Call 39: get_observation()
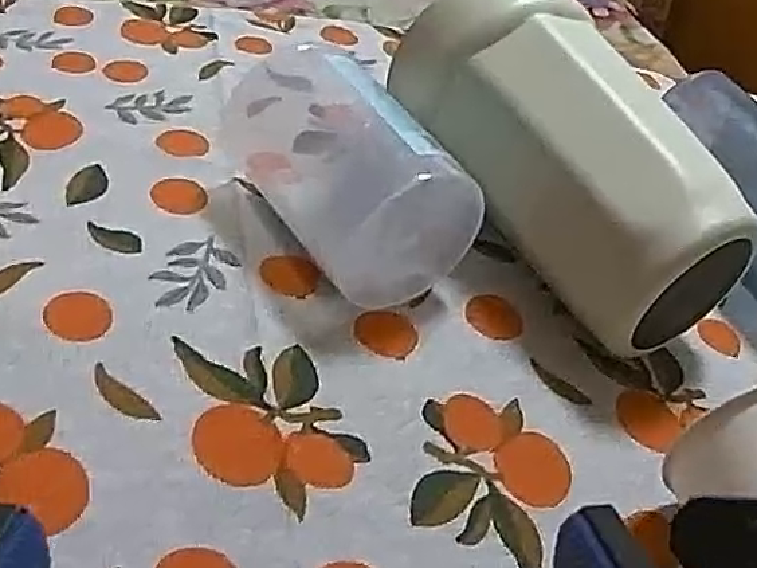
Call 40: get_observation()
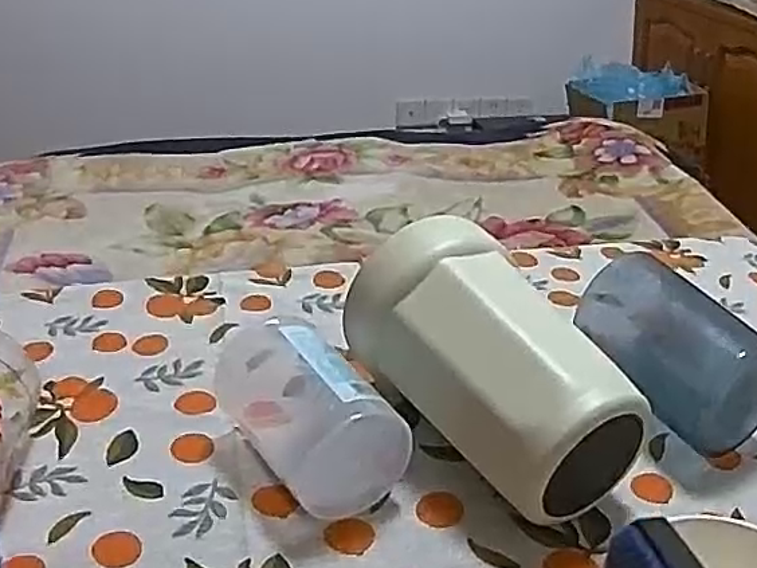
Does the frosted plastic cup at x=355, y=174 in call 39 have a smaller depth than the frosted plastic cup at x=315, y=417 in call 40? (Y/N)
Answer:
Y
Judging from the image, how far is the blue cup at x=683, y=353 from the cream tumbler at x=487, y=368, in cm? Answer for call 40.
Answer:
10.7
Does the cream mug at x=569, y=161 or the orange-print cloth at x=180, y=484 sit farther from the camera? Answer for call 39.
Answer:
cream mug
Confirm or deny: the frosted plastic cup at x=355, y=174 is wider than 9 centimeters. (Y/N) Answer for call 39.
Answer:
N
